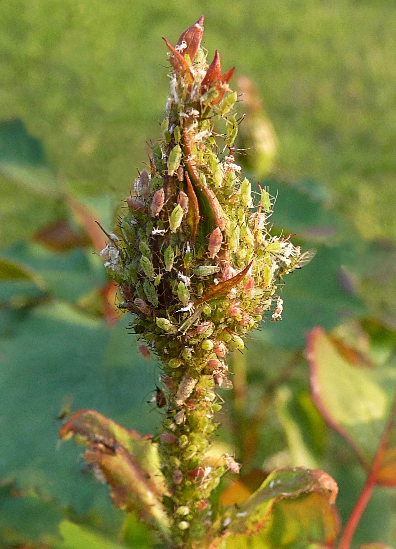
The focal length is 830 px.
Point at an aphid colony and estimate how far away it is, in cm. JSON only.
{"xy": [198, 263], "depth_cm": 7.6}
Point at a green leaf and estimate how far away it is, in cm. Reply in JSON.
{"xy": [123, 465], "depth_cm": 9.4}
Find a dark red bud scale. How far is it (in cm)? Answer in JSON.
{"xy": [191, 39], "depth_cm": 7.3}
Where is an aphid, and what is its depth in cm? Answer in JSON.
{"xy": [185, 389], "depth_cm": 8.0}
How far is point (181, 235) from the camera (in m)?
0.075
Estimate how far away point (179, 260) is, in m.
0.075
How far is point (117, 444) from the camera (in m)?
0.095
